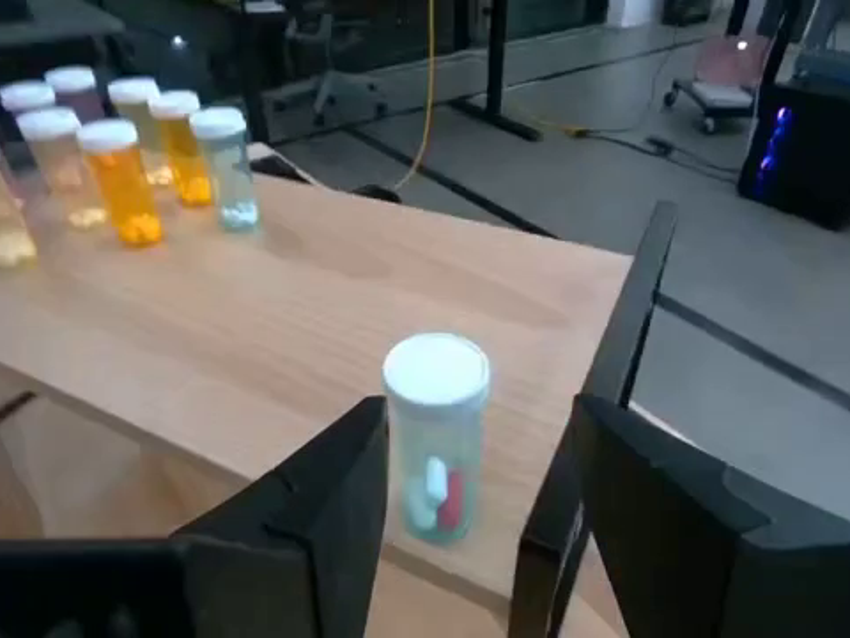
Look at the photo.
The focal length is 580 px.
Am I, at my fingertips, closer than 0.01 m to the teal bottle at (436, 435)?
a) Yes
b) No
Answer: b
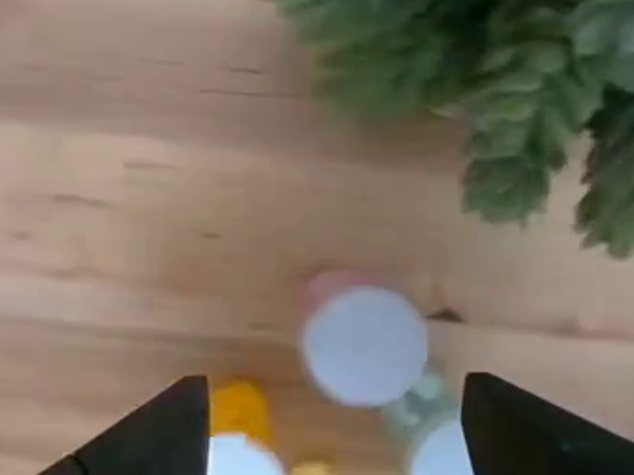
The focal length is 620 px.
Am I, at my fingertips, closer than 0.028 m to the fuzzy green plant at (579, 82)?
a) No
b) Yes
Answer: a
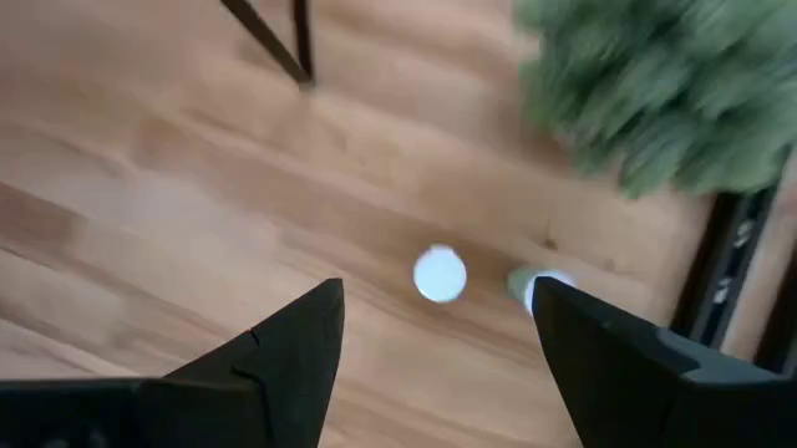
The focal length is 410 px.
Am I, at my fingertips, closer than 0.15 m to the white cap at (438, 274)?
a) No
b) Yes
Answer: b
